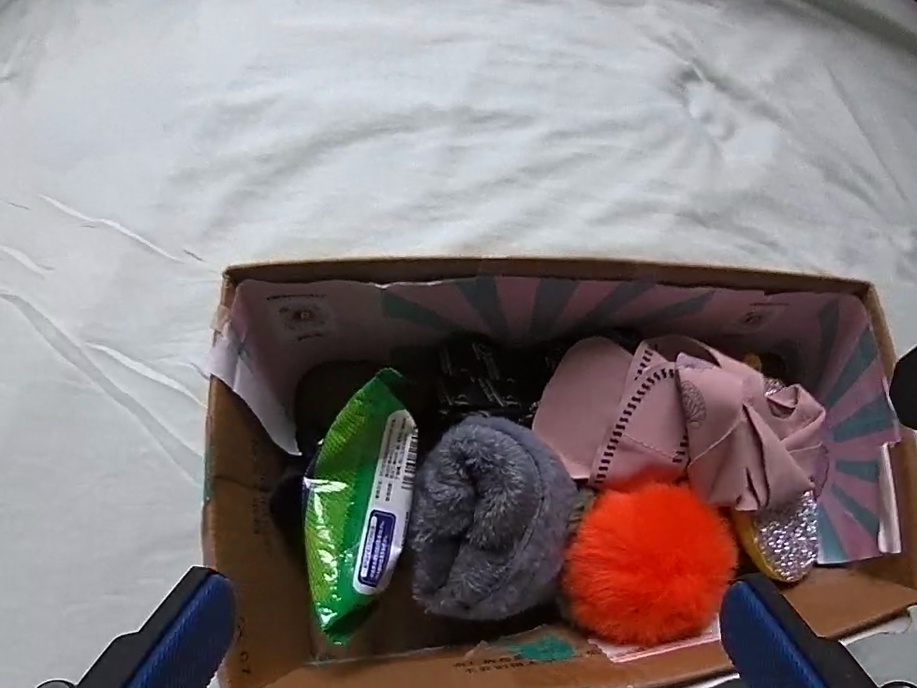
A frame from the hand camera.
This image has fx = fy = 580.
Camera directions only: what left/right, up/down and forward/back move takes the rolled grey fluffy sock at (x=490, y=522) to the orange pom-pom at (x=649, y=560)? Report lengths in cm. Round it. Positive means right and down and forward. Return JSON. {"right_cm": 6, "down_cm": 1, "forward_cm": -1}
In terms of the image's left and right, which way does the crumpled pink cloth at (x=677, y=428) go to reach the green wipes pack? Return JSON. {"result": "left"}
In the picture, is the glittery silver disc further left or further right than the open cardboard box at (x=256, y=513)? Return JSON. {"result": "right"}
